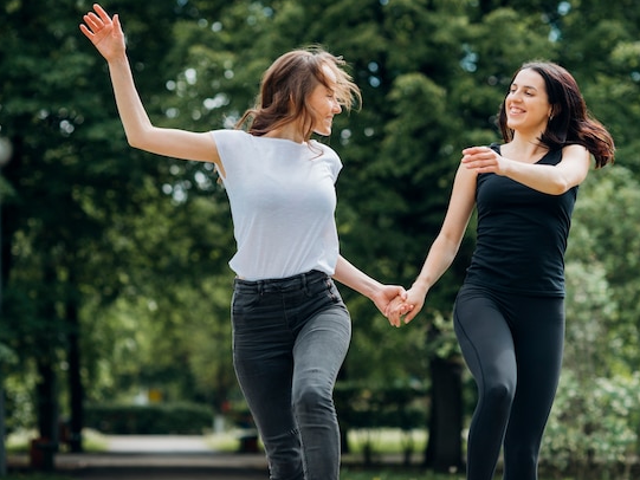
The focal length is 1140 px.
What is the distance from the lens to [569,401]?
45.4 feet

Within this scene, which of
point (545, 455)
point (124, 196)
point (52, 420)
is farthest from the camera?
point (52, 420)

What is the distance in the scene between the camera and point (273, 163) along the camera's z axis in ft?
15.4

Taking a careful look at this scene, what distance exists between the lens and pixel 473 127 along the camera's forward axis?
64.9 ft

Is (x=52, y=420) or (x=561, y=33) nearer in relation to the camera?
(x=561, y=33)

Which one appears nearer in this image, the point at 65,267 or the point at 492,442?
the point at 492,442

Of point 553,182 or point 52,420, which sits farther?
point 52,420

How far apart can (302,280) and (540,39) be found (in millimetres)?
15505

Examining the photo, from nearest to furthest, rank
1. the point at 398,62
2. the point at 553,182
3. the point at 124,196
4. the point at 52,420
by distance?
the point at 553,182
the point at 398,62
the point at 124,196
the point at 52,420

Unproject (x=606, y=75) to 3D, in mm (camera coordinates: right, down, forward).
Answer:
(5356, -3088, 21223)

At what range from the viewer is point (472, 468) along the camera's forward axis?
191 inches

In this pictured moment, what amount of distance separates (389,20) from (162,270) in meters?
8.58

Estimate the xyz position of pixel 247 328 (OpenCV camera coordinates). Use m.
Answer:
(-0.30, 0.36, 4.68)

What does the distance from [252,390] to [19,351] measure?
58.8 feet

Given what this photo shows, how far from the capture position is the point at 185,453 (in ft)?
104

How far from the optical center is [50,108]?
19.9 metres

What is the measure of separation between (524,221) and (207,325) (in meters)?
46.0

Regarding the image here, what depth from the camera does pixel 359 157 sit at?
1934cm

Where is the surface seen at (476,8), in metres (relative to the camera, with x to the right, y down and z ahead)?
(2.89, -4.28, 21.01)

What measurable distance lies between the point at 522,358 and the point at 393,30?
1578cm

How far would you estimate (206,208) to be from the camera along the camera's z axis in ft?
81.3

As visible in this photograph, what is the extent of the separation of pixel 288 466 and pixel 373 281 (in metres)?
1.00

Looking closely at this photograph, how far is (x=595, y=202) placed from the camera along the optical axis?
697 inches
